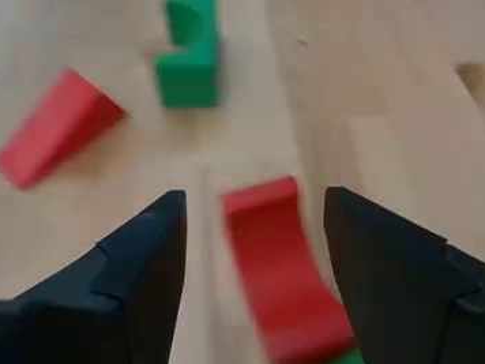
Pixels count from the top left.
What camera-frame translation would place the red wedge at [57, 127] exactly where the green notched block at [188, 51] is (left/right, up/down, forward/back)? Roughly is fine. 6 centimetres to the right; 4 centimetres up; 1 centimetre forward
To get to the red wedge, must the red arch move right or left in the picture? left
To place the red arch at the red wedge, would a person move it down or up in the picture? up
Is the red wedge too wide for the robot's fingers, which open to 6 centimetres? (Y/N) N
